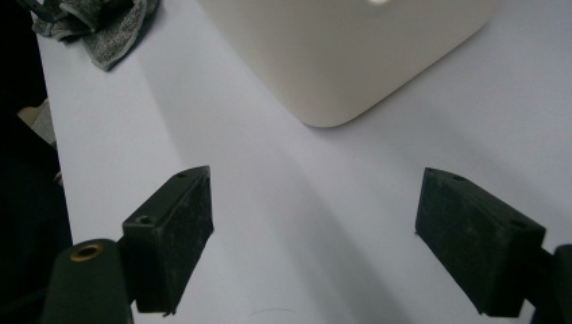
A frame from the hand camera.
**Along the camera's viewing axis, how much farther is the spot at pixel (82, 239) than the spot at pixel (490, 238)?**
The gap is 16.4 centimetres.

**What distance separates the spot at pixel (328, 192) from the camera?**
Around 19.0 centimetres.

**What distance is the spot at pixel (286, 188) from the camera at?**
I'd estimate 20.0 centimetres.

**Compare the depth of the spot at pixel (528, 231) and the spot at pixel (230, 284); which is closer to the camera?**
Looks like the spot at pixel (528, 231).

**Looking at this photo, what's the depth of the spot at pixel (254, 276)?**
17.9 centimetres or so.

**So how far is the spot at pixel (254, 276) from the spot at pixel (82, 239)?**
approx 15.1 centimetres

